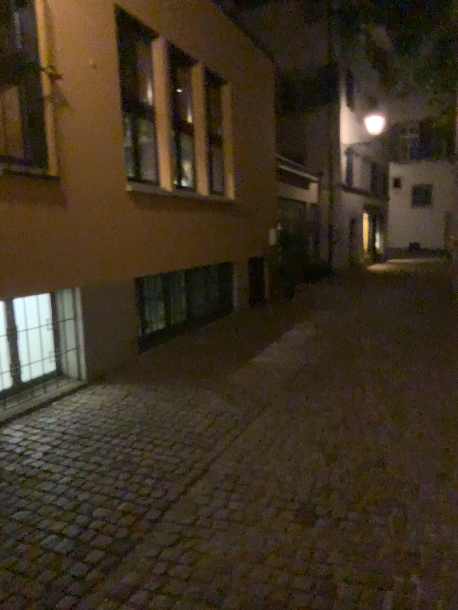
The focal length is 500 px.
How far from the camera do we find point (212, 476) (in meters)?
3.22

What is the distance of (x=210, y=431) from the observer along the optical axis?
3945mm

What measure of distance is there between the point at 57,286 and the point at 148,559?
9.86ft

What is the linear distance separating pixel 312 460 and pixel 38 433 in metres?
2.14

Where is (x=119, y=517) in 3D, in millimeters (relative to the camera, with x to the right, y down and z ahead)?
(-614, 1237, 2818)

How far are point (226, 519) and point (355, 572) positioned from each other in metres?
0.76

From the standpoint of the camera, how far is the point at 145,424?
13.4 ft

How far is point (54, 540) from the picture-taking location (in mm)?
2611

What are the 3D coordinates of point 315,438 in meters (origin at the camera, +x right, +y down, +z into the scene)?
(0.65, 1.05, 3.73)

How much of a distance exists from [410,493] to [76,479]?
207 cm

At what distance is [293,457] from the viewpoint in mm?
3434

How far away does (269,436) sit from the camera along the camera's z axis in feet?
12.5

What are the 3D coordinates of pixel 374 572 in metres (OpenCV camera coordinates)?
(0.66, 1.23, 2.24)

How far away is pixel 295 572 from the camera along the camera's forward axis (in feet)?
7.48

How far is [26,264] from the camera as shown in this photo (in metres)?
4.41

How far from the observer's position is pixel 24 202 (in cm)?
434
